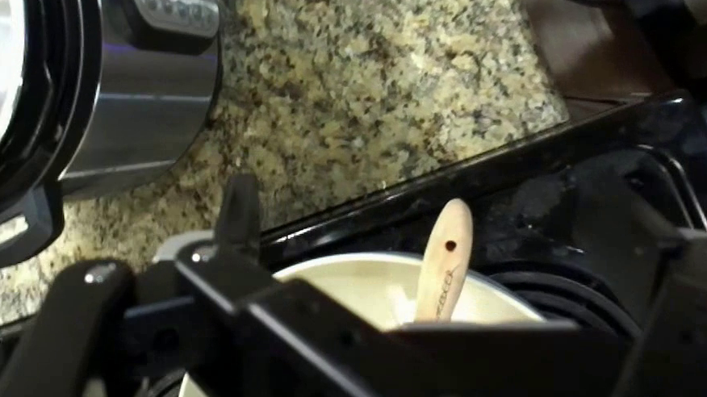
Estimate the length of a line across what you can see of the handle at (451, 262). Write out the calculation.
Actual size ≈ 2.3 cm
Edges: (423, 257), (468, 266)
Size in pixels = √((468 − 423)² + (266 − 257)²) = 46 px
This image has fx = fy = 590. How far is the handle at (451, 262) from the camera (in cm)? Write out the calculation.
Depth = focal length × actual size ÷ size in pixels = 590 × 2.3 ÷ 46 = 29.5 cm
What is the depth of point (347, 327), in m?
0.087
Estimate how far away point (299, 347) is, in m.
0.083
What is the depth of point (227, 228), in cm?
12.7
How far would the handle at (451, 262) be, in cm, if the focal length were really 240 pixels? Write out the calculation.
Depth = focal length × actual size ÷ size in pixels = 240 × 2.3 ÷ 46 = 12.0 cm
